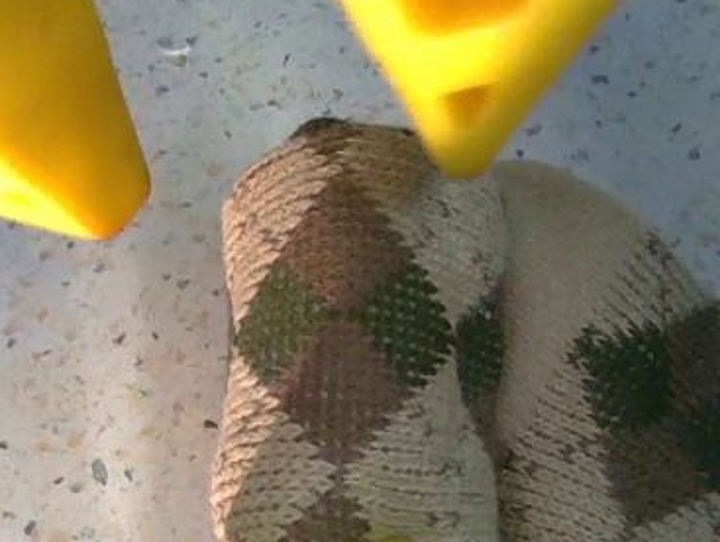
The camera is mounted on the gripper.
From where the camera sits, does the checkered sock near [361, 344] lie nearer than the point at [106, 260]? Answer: Yes.
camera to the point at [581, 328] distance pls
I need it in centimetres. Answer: Roughly 11.4 centimetres.
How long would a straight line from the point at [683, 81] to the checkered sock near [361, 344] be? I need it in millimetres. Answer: Roughly 100 millimetres.
